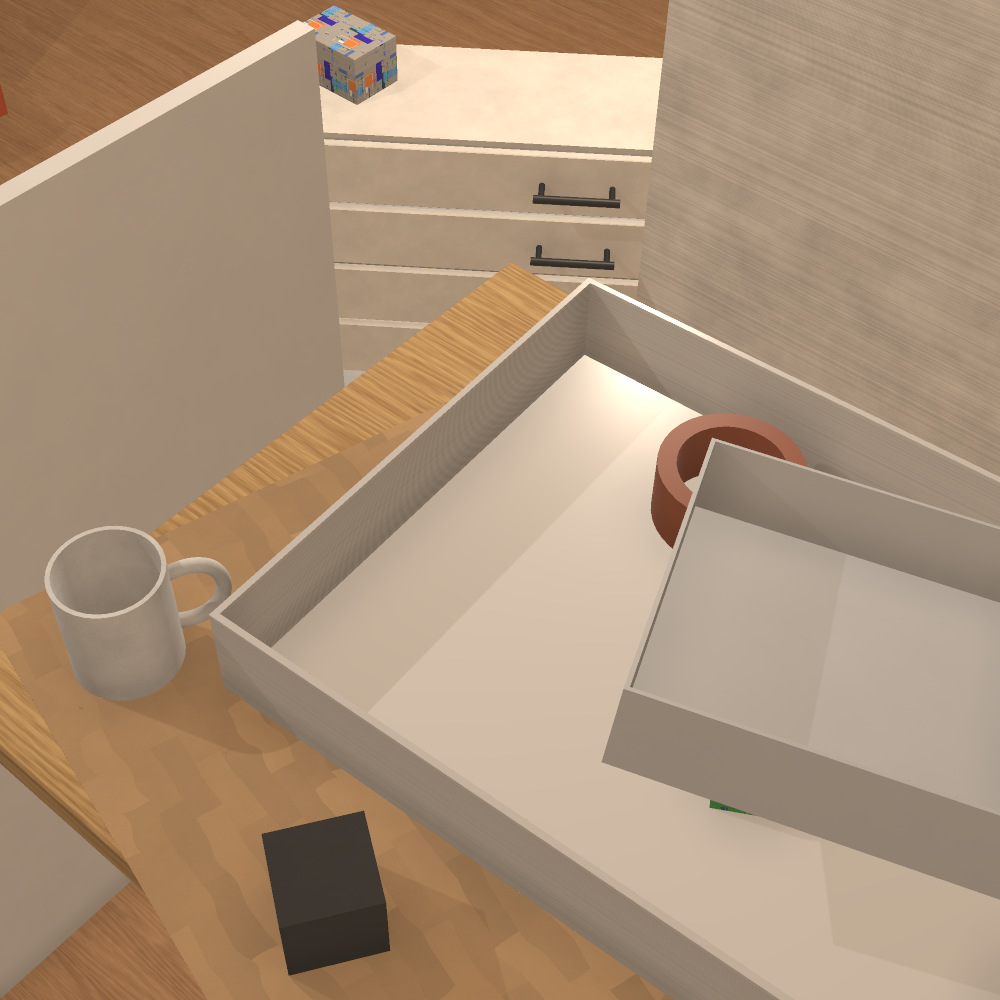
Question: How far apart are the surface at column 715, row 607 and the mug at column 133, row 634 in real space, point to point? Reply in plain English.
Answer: Roughly 35.3 cm in a straight line.

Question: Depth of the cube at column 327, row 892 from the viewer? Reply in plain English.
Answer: 80.1 cm.

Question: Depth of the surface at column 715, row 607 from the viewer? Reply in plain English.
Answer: It's roughly 91.5 cm from the lens.

